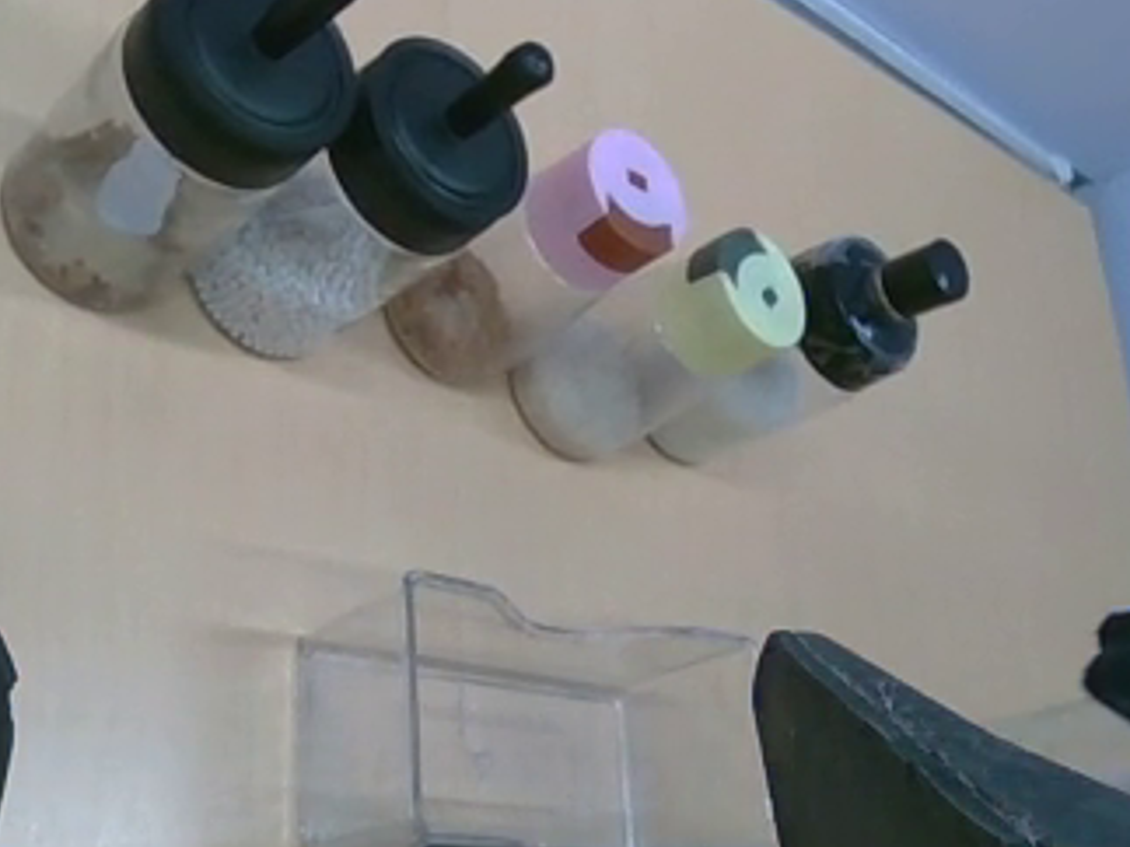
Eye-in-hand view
The black-capped condiment bottle @ column 222, row 85 is at a depth of 0.356 meters.
The breadth of the pink cap @ column 603, row 208 is about 0.056 meters.
The real width of the yellow-green cap @ column 732, row 309 is roughly 0.053 meters.
